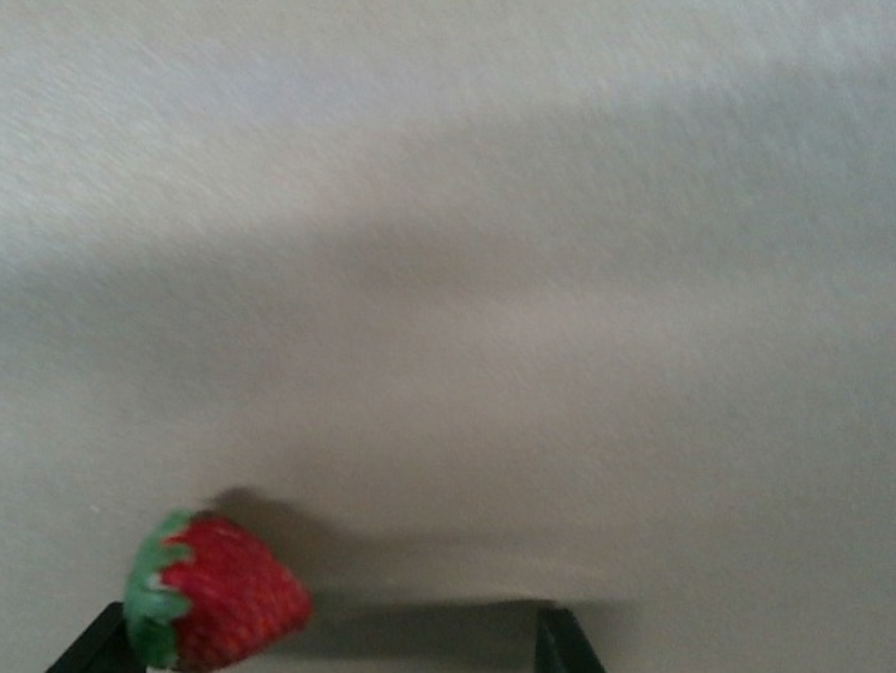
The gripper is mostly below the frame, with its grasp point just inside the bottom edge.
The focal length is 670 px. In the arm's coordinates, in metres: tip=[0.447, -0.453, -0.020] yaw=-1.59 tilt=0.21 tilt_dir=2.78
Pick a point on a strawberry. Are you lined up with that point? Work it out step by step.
Strawberry: pixel (211, 596)
Where the gripper would land: (341, 645)
Error right in the image ≈ -0.020 m
Error up in the image ≈ 0.034 m
Image right, in the arm's axes = (cos(yaw), sin(yaw)) = (cos(-1.59), sin(-1.59)) = (-0.019, -1.000)
Image up, in the arm's axes = (-sin(yaw), cos(yaw)) = (1.000, -0.019)
Move = error right × image right + error up × image up = -0.020 × (-0.019, -1.000) + 0.034 × (1.000, -0.019) = (0.034, 0.019) m
Goal = tip + move = (0.447, -0.453) + (0.034, 0.019) = (0.481, -0.434) m
Length of the move = √(0.034² + 0.019²) = 0.039 m
Lined up (within 0.02 m)? 0.039 ≥ 0.02, so no
